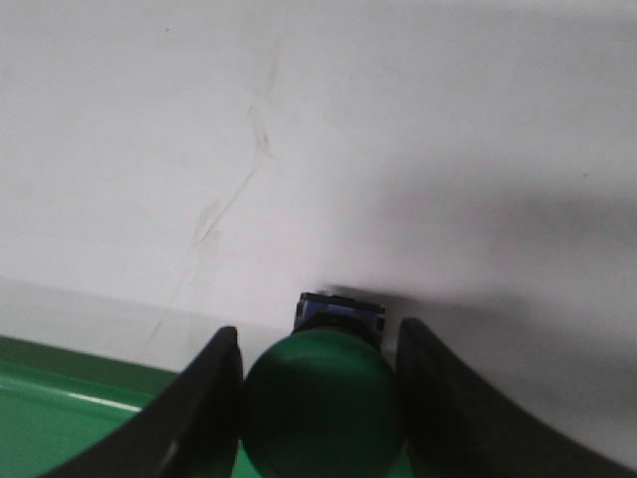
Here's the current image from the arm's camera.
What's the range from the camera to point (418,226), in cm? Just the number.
19.1
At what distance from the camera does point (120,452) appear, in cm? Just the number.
6.7
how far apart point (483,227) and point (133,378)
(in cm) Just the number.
14.5
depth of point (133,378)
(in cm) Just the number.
18.7
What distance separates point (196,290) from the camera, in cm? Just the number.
20.1
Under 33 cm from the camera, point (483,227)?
Yes
